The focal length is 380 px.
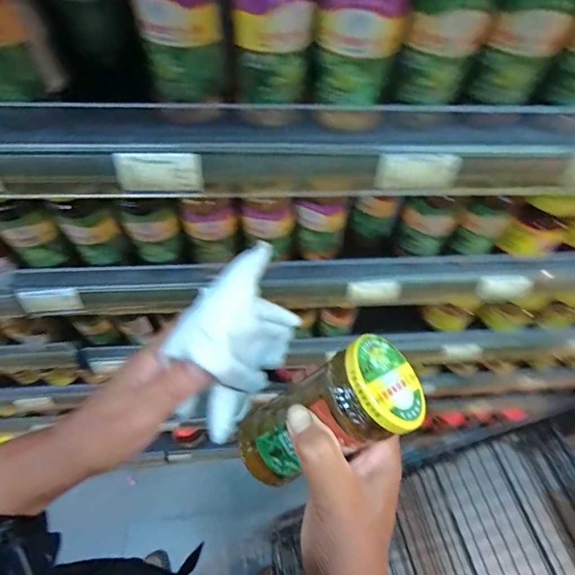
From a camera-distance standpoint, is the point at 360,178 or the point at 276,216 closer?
the point at 360,178

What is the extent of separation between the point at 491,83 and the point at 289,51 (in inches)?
6.87

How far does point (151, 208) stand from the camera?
401 mm

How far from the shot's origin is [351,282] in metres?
0.50

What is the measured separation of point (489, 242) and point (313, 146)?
28.1 cm

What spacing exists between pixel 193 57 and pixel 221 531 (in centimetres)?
130.1

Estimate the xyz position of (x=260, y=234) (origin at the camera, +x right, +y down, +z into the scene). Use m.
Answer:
(-0.031, -0.061, 0.440)

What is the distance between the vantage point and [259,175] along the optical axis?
0.35 m

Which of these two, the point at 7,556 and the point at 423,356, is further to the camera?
the point at 423,356

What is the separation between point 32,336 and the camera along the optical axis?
59.8 centimetres

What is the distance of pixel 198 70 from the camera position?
0.30 meters

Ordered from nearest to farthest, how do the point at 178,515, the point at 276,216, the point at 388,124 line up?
the point at 388,124 < the point at 276,216 < the point at 178,515

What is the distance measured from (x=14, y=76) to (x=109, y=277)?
0.24 m

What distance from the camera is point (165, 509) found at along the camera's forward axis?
3.871 feet

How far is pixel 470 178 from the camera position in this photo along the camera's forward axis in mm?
359

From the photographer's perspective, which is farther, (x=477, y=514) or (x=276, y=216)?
(x=477, y=514)

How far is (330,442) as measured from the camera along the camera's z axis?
0.777 ft

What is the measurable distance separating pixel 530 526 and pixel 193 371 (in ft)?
2.31

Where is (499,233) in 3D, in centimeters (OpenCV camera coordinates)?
(26.2, -6.6, 46.8)

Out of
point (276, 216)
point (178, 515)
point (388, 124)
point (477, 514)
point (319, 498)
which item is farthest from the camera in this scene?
point (178, 515)

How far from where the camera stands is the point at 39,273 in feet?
1.55

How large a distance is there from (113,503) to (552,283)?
126.8 cm

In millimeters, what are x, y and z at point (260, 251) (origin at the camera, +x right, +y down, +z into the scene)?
(-20, -26, 272)
